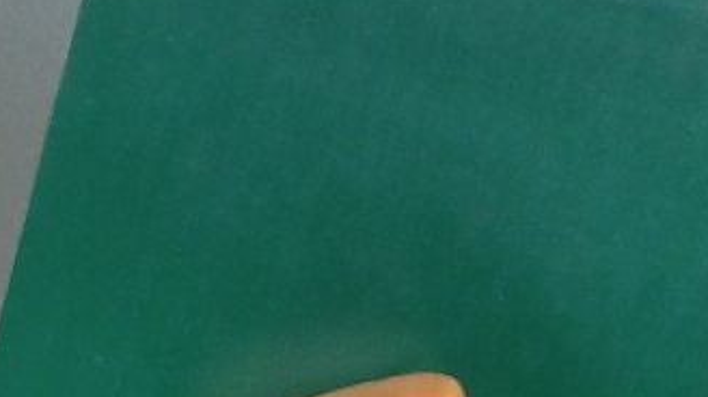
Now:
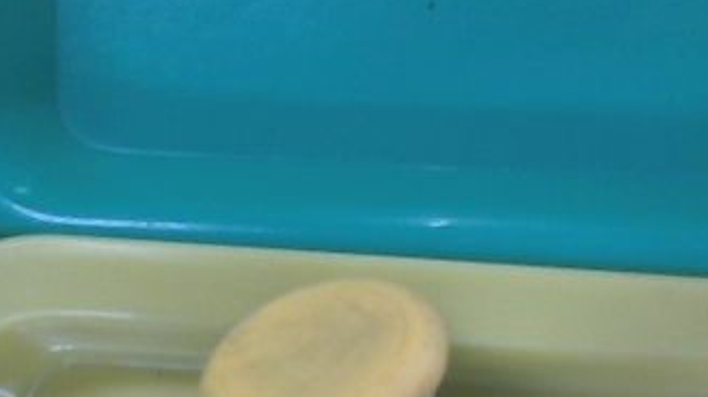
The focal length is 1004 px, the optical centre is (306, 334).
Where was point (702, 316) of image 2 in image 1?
out of view
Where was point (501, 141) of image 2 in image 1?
out of view
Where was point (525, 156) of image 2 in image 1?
out of view
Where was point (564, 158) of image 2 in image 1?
out of view
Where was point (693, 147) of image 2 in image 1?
out of view
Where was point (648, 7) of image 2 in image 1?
out of view
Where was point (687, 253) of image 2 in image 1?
out of view
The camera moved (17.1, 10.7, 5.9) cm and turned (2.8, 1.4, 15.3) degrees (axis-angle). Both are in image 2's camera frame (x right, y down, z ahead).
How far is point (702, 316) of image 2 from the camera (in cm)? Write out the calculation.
Same point in image 1: out of view, so can't triangulate
Depth by eye ≈ 17.3 cm
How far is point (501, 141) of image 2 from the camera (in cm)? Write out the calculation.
Same point in image 1: out of view, so can't triangulate
Depth by eye ≈ 19.4 cm
